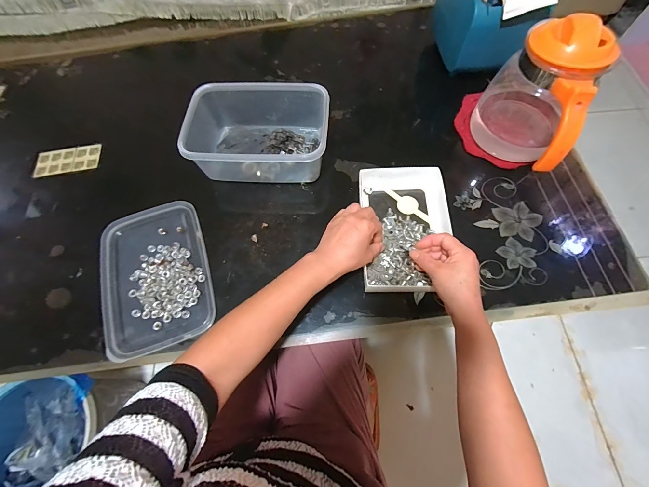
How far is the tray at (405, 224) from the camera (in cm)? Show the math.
Edge pixels: (405, 167), (405, 291)
Real size: about 20.6 cm
Size in pixels = 291 - 167 = 124 px
Focal length: about 290 px
Depth = focal length * real size / size in pixels = 290 * 20.6 / 124 = 48.2 cm
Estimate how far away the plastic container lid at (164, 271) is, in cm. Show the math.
Edge pixels: (157, 206), (157, 351)
Real size: about 23.5 cm
Size in pixels = 351 - 206 = 145 px
Depth = focal length * real size / size in pixels = 290 * 23.5 / 145 = 47.0 cm
